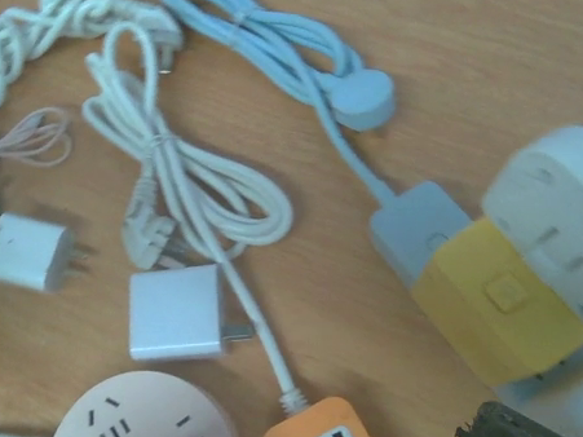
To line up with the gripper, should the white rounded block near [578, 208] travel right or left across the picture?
left

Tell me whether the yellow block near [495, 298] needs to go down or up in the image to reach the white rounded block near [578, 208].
up

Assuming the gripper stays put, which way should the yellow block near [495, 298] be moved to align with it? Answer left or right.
left

